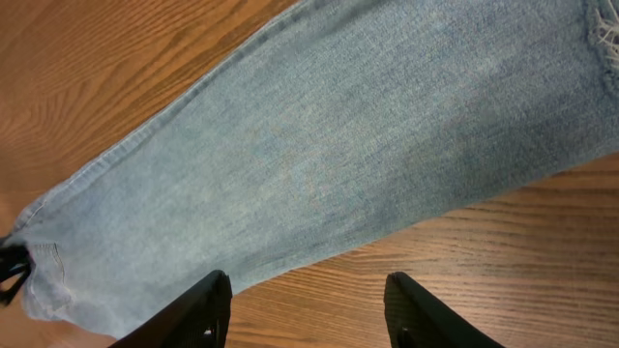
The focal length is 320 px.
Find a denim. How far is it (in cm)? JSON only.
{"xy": [390, 109], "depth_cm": 18.9}
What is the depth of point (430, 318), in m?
0.064
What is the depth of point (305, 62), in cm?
20.9
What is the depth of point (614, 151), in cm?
14.2
